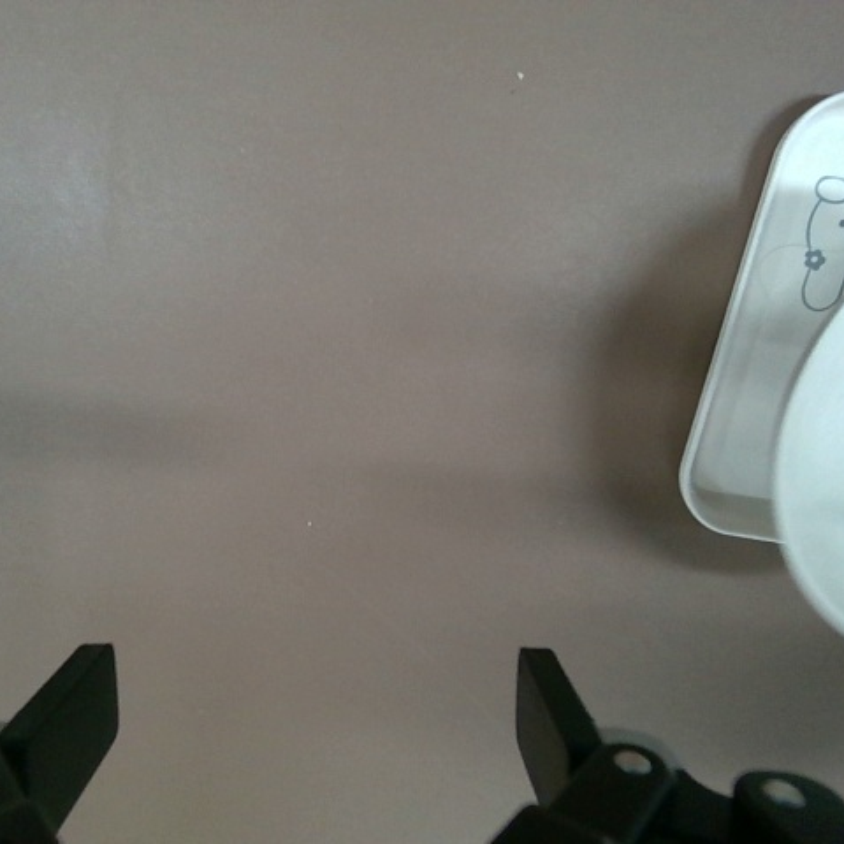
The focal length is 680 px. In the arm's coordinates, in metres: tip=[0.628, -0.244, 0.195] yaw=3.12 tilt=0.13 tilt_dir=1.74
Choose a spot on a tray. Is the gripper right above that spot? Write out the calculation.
Tray: pixel (742, 405)
Going straight down, the gripper lands at: (330, 466)
Offset right in the picture ≈ 0.216 m
Offset up in the picture ≈ 0.029 m
Picture right, in the arm's axes = (cos(yaw), sin(yaw)) = (cos(3.12), sin(3.12)) = (-1.000, 0.022)
Picture up, in the arm's axes = (-sin(yaw), cos(yaw)) = (-0.022, -1.000)
Move = offset right × picture right + offset up × picture up = 0.216 × (-1.000, 0.022) + 0.029 × (-0.022, -1.000) = (-0.217, -0.024) m
Target = tip + move = (0.628, -0.244) + (-0.217, -0.024) = (0.411, -0.268) m
Distance to move = √((-0.217)² + (-0.024)²) = 0.218 m
Lined up (within 0.02 m)? 0.218 ≥ 0.02, so no
